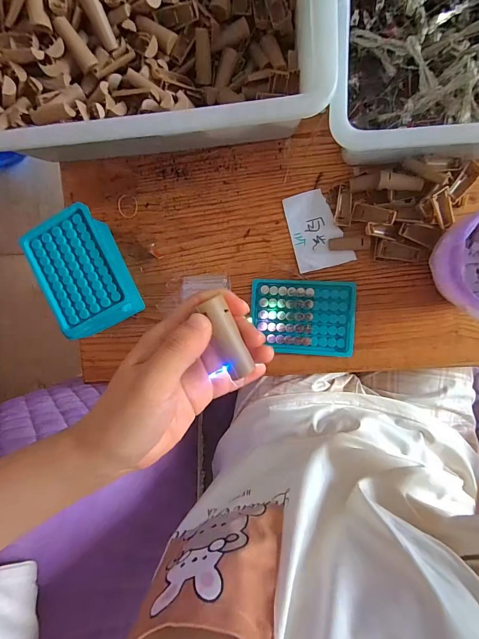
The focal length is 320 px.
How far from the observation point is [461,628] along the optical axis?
0.624 ft

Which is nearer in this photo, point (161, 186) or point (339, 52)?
point (339, 52)

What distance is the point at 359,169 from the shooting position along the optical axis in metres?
0.401

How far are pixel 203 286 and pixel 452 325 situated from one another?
1.055ft

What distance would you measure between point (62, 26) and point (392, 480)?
598 millimetres

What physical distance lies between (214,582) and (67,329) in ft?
1.027

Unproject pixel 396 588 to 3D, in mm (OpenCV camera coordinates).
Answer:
(105, 179, 215)

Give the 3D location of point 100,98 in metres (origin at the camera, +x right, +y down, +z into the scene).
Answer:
(-0.145, -0.230, 0.338)

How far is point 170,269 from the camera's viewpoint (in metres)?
0.449

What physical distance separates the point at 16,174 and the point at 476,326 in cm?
123.2

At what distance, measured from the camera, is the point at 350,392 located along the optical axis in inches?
17.36

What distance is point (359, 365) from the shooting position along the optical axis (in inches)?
16.50

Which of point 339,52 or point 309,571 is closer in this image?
point 309,571

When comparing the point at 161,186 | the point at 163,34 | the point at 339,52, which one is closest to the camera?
the point at 339,52

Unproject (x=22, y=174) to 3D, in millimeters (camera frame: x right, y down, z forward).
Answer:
(-666, -443, 989)

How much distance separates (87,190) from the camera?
0.455 m

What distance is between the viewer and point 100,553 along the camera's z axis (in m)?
0.329

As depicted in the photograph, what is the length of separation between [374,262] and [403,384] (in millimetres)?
174

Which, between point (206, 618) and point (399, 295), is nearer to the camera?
point (206, 618)

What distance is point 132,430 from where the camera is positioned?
0.166 metres

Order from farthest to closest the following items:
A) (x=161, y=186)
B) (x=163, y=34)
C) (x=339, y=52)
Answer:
(x=161, y=186) → (x=163, y=34) → (x=339, y=52)

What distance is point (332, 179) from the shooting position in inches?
16.14

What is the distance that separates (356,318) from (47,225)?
15.75 inches
